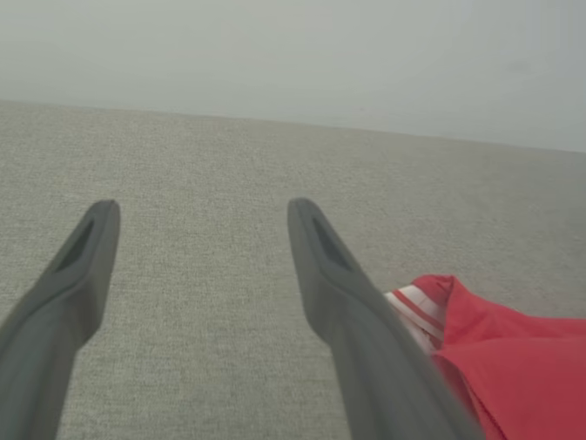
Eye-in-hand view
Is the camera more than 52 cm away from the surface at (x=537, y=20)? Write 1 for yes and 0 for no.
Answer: 1
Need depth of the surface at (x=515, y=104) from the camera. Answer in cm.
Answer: Its depth is about 75.6 cm.
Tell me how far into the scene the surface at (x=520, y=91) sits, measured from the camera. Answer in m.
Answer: 0.744 m, roughly.
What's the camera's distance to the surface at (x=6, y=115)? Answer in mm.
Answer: About 370 mm from the camera.
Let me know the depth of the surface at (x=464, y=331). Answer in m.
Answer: 0.236 m.
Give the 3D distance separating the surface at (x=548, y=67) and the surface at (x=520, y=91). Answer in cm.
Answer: roughly 5.4 cm
